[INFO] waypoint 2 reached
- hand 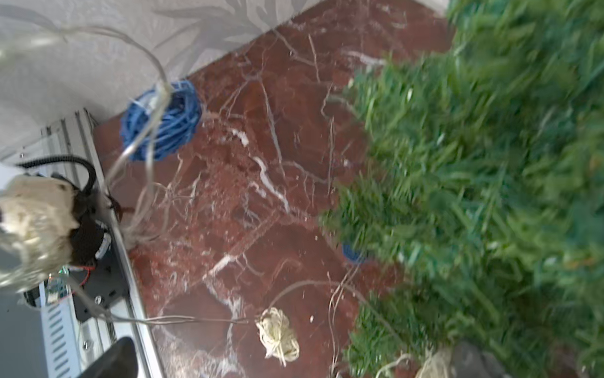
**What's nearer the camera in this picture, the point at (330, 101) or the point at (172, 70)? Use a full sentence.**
Between the point at (330, 101) and the point at (172, 70), the lens is nearest to the point at (330, 101).

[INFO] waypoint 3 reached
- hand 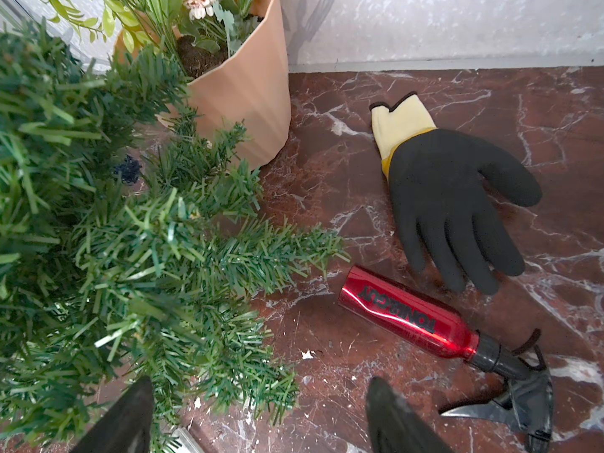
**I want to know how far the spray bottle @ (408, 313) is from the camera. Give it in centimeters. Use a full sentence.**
The spray bottle @ (408, 313) is at a depth of 28.5cm.

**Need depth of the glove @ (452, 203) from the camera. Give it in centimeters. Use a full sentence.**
The glove @ (452, 203) lies at roughly 33.0cm from the camera.

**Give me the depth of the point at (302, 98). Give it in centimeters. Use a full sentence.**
Relative to the camera, the point at (302, 98) sits at a depth of 46.5cm.

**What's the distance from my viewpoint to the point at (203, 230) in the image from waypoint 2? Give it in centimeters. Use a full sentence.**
The photo places the point at (203, 230) in the image from waypoint 2 at a depth of 50.5cm.

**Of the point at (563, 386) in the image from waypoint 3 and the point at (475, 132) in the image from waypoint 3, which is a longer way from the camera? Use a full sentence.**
Between the point at (563, 386) in the image from waypoint 3 and the point at (475, 132) in the image from waypoint 3, the object deeper in the scene is the point at (475, 132) in the image from waypoint 3.

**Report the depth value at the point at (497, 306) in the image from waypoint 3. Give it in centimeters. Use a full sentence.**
The range from the camera to the point at (497, 306) in the image from waypoint 3 is 31.8cm.

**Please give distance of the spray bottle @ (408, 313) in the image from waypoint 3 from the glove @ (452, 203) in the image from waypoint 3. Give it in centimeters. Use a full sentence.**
Going straight from the spray bottle @ (408, 313) in the image from waypoint 3 to the glove @ (452, 203) in the image from waypoint 3 covers 12.4cm.

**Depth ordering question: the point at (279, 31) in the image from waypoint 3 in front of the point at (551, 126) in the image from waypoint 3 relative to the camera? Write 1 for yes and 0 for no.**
1

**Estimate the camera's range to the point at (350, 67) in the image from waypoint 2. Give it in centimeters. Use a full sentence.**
Along the camera's viewing axis, the point at (350, 67) in the image from waypoint 2 is 62.6cm out.

